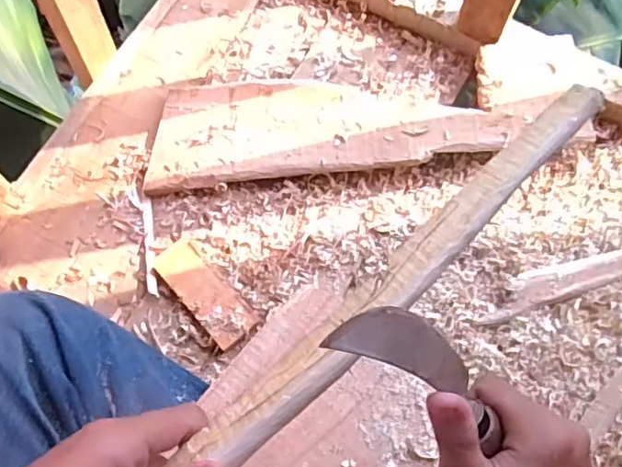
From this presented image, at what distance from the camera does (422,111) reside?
65.8 centimetres

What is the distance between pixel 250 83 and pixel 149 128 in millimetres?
122

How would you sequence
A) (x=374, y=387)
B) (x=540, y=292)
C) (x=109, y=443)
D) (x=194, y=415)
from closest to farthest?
(x=109, y=443)
(x=194, y=415)
(x=374, y=387)
(x=540, y=292)

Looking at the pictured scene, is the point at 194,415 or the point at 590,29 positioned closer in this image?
the point at 194,415

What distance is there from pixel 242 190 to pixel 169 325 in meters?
0.16

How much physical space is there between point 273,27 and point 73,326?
1.593ft

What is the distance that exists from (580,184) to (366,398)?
397mm

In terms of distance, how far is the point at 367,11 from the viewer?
0.74 meters

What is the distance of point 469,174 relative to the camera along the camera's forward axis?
2.181 ft

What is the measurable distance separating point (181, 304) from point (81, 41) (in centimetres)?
30.5

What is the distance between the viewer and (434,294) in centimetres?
60.4

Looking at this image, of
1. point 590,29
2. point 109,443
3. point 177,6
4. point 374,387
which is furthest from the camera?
point 590,29

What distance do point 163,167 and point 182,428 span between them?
42.3 cm

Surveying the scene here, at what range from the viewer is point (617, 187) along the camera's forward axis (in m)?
0.65

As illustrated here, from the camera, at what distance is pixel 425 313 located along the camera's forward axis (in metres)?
0.60

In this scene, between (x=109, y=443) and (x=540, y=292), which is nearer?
(x=109, y=443)

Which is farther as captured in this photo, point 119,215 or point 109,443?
point 119,215

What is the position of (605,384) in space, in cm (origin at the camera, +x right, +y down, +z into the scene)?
(27.2, 14.0, 55.4)

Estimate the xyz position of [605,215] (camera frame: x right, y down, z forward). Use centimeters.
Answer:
(30.7, -1.8, 63.8)

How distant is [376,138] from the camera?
646 mm

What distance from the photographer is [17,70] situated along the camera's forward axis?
116.0 centimetres

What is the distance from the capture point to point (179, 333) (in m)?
0.59

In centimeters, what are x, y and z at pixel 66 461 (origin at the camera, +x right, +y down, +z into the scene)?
(-10.2, 9.5, 24.6)
